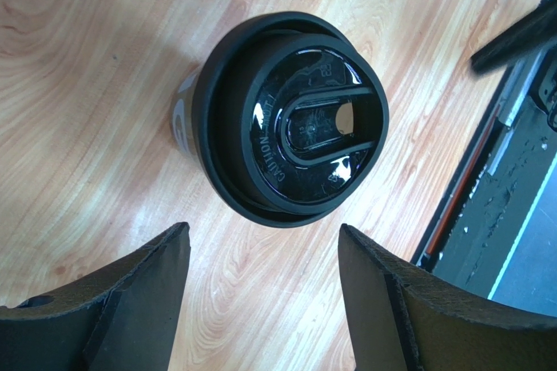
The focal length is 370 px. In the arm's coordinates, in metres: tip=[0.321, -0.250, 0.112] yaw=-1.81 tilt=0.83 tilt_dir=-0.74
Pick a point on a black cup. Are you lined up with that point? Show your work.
Black cup: at (281, 118)
Spot straight below the gripper: (190, 193)
Error right in the picture: about 0.003 m
Error up in the picture: about 0.046 m
Picture right, in the arm's axes = (cos(yaw), sin(yaw)) = (cos(-1.81), sin(-1.81)) = (-0.237, -0.972)
Picture up, in the arm's axes = (-sin(yaw), cos(yaw)) = (0.972, -0.237)
Move = error right * picture right + error up * picture up = 0.003 * (-0.237, -0.972) + 0.046 * (0.972, -0.237) = (0.044, -0.014) m
Goal = tip + move = (0.321, -0.250) + (0.044, -0.014) = (0.365, -0.264) m
Distance to move = sqrt(0.044^2 + (-0.014)^2) = 0.046 m
Lined up (within 0.02 m)? 0.046 >= 0.02, so no
